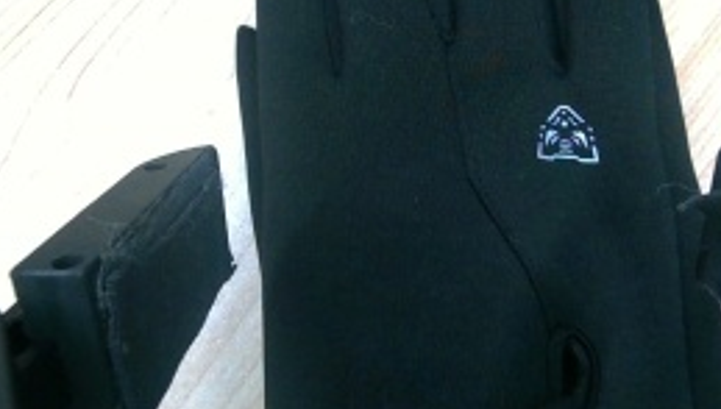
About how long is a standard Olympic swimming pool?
50 metres
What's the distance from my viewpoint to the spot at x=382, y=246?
120 mm
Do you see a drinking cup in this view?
No, there is no drinking cup in view.
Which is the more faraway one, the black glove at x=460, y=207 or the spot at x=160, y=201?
the black glove at x=460, y=207
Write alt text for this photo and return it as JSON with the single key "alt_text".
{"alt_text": "Dark fabric handwear with a pale printed emblem lying on a light wood-grain surface, with black gripper parts at the edges"}
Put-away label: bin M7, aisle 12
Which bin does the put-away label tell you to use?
The label says to use bin M7.
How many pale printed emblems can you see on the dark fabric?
There is one pale printed emblem on the dark fabric.
